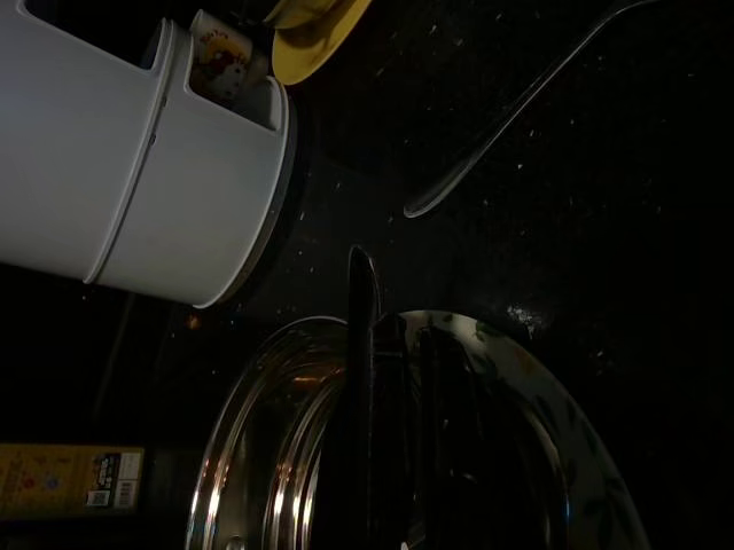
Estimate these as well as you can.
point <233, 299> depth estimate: 42.5 cm
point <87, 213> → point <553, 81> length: 31.3 cm
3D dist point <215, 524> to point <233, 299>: 25.4 cm
